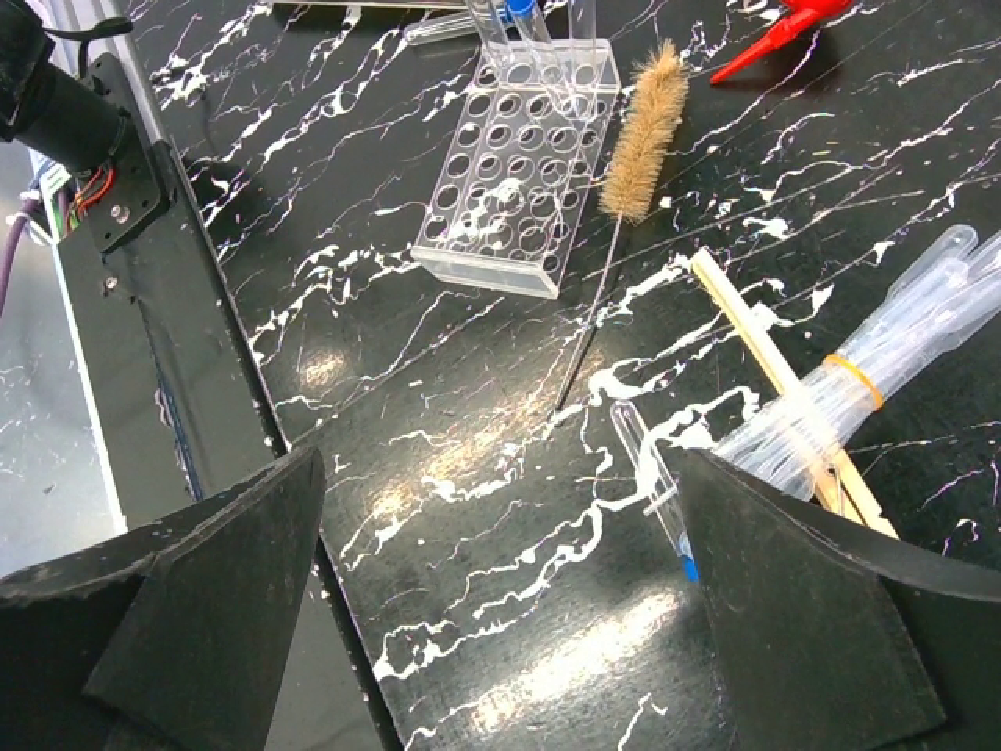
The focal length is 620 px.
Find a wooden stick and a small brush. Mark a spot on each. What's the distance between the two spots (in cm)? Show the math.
Wooden stick: at (787, 379), depth ≈ 26.4 cm
Small brush: at (662, 79), depth ≈ 31.5 cm
Gap in the image plane ≈ 16.1 cm
Depth gap = 31.5 − 26.4 = 5.1 cm
Straight-line distance = √(gap in the image plane² + depth gap²) = √(16.1² + 5.1²) = 16.9 cm
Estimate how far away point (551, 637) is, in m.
0.284
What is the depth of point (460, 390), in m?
0.333
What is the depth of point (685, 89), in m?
0.315
